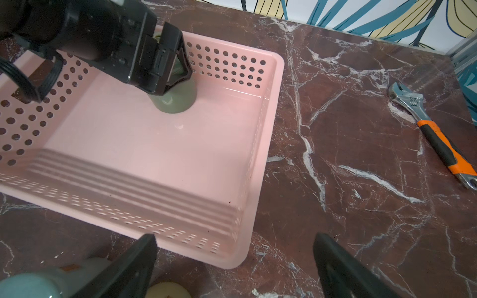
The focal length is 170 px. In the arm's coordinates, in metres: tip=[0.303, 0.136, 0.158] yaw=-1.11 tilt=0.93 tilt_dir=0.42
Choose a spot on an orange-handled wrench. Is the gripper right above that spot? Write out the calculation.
Orange-handled wrench: at (403, 96)
Going straight down, the gripper lands at: (228, 239)
Gap right in the picture ≈ 0.324 m
Gap up in the picture ≈ 0.228 m
Picture right, in the arm's axes = (cos(yaw), sin(yaw)) = (cos(-1.11), sin(-1.11)) = (0.445, -0.896)
Picture up, in the arm's axes = (-sin(yaw), cos(yaw)) = (0.896, 0.445)
Move = gap right × picture right + gap up × picture up = 0.324 × (0.445, -0.896) + 0.228 × (0.896, 0.445) = (0.348, -0.189) m
Target = tip + move = (0.303, 0.136) + (0.348, -0.189) = (0.651, -0.053) m
Length of the move = √(0.348² + (-0.189)²) = 0.396 m
Lined up (within 0.02 m)? 0.396 ≥ 0.02, so no
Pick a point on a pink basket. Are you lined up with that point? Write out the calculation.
Pink basket: at (135, 169)
Going straight down, the gripper lands at: (228, 239)
Gap right in the picture ≈ -0.144 m
Gap up in the picture ≈ 0.087 m
Picture right, in the arm's axes = (cos(yaw), sin(yaw)) = (cos(-1.11), sin(-1.11)) = (0.445, -0.896)
Picture up, in the arm's axes = (-sin(yaw), cos(yaw)) = (0.896, 0.445)
Move = gap right × picture right + gap up × picture up = -0.144 × (0.445, -0.896) + 0.087 × (0.896, 0.445) = (0.014, 0.168) m
Target = tip + move = (0.303, 0.136) + (0.014, 0.168) = (0.317, 0.304) m
Length of the move = √(0.014² + 0.168²) = 0.169 m
Lined up (within 0.02 m)? 0.169 ≥ 0.02, so no
